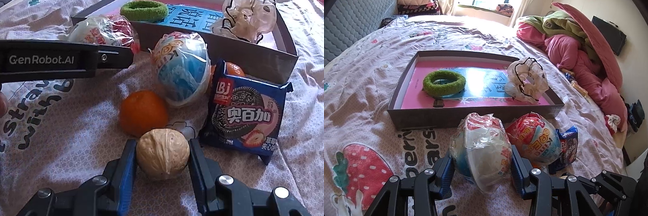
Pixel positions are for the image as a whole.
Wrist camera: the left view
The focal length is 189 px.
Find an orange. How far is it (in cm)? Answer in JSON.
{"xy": [143, 113], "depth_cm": 14.0}
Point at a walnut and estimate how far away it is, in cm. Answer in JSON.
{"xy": [163, 153], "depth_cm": 10.0}
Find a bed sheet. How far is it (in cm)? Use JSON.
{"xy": [318, 72], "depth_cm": 20.2}
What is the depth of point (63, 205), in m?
0.06
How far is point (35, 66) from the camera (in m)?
0.07
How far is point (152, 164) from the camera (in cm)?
9.9
